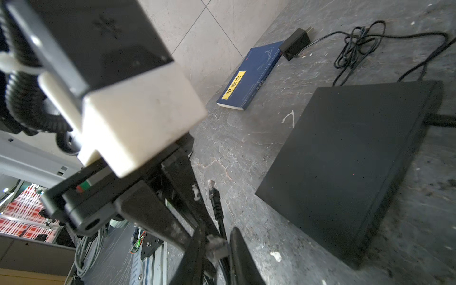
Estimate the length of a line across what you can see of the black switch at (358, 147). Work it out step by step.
Physical span ≈ 15.8 cm
Edges: (302, 230), (403, 82)
Span in pixels = √((403 − 302)² + (230 − 82)²) = 179 px
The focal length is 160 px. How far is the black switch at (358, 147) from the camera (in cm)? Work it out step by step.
Distance = focal length × physical span / span in pixels = 160 × 15.8 / 179 = 14.1 cm
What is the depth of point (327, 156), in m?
0.161
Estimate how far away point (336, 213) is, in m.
0.134
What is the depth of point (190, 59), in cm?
58.2
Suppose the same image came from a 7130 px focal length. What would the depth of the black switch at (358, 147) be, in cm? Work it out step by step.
Distance = focal length × physical span / span in pixels = 7130 × 15.8 / 179 = 629.4 cm
